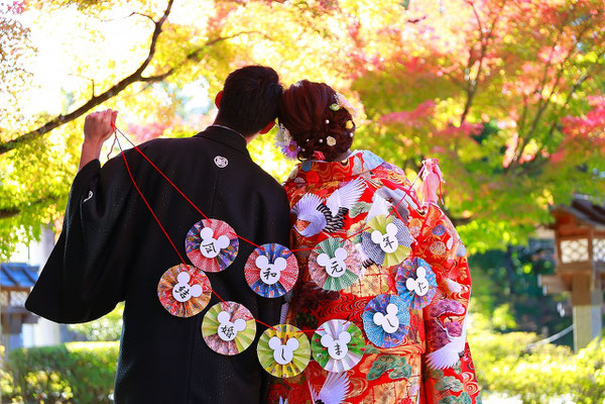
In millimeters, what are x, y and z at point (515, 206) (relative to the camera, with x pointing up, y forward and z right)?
(-41, 6793, 1914)

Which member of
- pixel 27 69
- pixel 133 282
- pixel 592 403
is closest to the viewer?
pixel 133 282

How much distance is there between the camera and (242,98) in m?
2.35

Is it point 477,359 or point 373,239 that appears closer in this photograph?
point 373,239

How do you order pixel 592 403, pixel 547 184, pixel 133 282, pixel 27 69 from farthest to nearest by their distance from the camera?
pixel 547 184
pixel 592 403
pixel 27 69
pixel 133 282

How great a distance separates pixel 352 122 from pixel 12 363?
565cm

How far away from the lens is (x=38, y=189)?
13.0 feet

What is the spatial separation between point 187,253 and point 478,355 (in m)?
6.30

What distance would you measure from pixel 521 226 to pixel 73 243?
278 inches

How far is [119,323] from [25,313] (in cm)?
305

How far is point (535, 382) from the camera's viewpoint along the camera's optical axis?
6633 millimetres

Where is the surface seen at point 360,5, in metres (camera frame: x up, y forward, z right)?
(1.37, 5.29, 0.41)

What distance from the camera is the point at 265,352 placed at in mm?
2207

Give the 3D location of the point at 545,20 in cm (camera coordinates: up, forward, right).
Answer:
(155, 648, 208)

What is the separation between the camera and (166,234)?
7.17ft

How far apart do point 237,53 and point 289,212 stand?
264 centimetres

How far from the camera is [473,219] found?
7.12 meters

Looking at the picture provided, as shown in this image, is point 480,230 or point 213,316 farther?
point 480,230

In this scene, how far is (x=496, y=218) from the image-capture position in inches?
267

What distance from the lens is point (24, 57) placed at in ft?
12.0

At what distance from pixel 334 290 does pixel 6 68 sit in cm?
216

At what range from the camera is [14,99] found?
362 centimetres

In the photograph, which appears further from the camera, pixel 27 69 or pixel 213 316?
pixel 27 69
